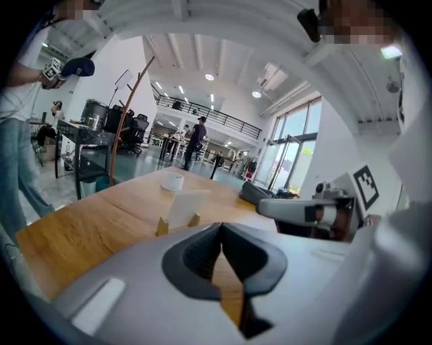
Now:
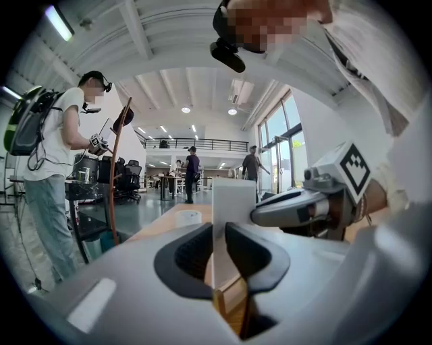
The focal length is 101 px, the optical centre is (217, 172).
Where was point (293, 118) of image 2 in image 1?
[313, 126]
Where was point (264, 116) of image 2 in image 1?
[287, 111]
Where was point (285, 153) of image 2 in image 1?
[290, 155]
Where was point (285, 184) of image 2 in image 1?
[279, 183]
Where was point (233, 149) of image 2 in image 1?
[244, 132]
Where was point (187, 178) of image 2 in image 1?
[190, 145]
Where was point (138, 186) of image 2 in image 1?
[141, 141]
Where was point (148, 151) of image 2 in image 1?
[159, 109]
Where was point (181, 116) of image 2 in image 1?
[202, 82]
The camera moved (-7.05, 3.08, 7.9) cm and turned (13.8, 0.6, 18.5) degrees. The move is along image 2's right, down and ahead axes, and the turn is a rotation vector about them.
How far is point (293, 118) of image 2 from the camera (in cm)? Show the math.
Same point in image 1: (313, 126)
Lens distortion: too large to triangulate
Depth: about 304.6 cm
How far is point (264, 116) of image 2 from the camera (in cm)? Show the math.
Same point in image 1: (287, 111)
Lens distortion: too large to triangulate
Depth: about 472.6 cm
